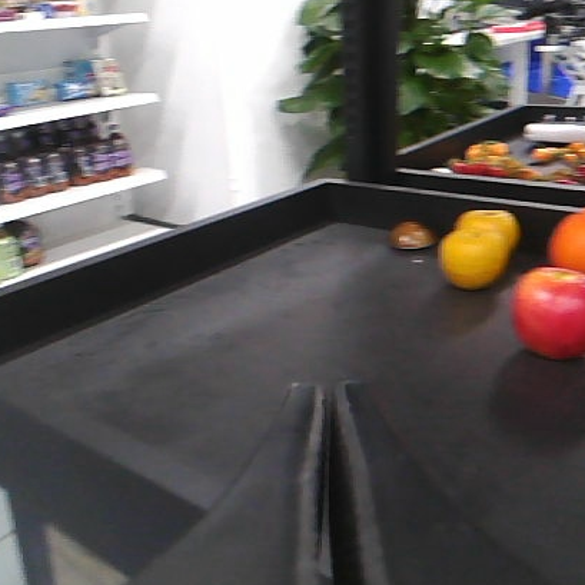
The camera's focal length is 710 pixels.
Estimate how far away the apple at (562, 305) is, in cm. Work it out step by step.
True size ≈ 9.1 cm
Edges: (550, 358), (571, 270)
Apparent size = √((571 - 550)² + (358 - 270)²) = 90 px
Distance from the camera = focal length × true size / apparent size = 710 × 9.1 / 90 = 71.8 cm
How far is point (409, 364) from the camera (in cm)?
77.8
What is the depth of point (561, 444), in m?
0.63
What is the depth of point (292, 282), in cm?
101.8
